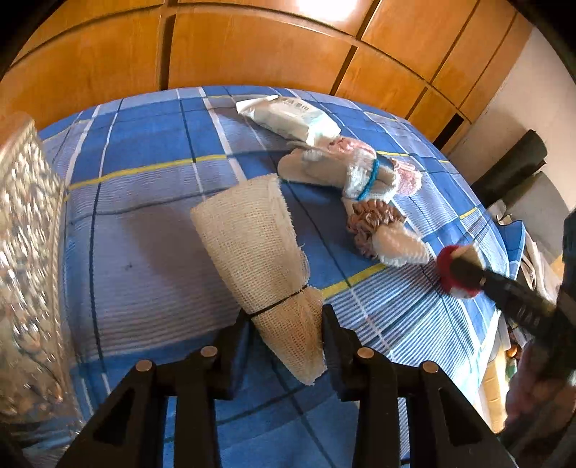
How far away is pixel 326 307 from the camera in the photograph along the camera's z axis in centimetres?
11.0

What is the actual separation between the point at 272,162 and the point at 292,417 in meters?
0.219

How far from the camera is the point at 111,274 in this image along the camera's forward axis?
0.110 meters

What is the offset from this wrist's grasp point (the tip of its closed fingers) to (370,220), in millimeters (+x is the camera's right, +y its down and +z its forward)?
(63, -58, 25)

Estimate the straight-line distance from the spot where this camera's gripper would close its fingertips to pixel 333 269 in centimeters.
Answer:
5.5

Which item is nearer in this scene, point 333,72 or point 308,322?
point 308,322

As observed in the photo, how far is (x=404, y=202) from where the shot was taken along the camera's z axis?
254 millimetres

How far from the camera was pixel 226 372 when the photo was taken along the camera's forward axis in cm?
6.5

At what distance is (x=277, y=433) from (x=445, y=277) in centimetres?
20.3

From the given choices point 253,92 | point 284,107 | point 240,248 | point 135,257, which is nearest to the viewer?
point 240,248

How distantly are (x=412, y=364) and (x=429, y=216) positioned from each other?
0.210 m

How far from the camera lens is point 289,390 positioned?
110 mm

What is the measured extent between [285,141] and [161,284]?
0.690 feet

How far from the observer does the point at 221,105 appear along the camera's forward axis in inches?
9.89

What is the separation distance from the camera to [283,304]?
0.102 metres

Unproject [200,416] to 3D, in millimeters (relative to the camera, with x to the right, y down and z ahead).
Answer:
(-23, 44, 44)

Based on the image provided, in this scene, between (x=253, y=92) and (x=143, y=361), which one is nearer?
(x=143, y=361)

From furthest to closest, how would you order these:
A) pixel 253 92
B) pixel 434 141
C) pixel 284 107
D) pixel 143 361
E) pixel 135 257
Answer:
pixel 434 141, pixel 253 92, pixel 284 107, pixel 135 257, pixel 143 361

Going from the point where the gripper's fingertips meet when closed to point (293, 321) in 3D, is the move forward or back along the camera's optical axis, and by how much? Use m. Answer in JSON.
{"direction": "back", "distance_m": 0.030}

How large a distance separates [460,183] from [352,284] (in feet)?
1.665

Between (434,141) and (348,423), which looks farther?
(434,141)

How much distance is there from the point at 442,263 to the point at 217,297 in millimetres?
207

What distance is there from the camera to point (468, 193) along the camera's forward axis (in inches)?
16.14

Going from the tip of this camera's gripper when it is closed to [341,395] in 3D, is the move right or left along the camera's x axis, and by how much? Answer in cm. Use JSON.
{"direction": "right", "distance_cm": 1.9}

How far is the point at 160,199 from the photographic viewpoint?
0.497 ft

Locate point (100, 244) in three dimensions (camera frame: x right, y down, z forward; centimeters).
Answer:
(-13.0, -0.5, 11.5)

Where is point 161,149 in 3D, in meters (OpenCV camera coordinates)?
(-0.125, -0.103, 0.179)
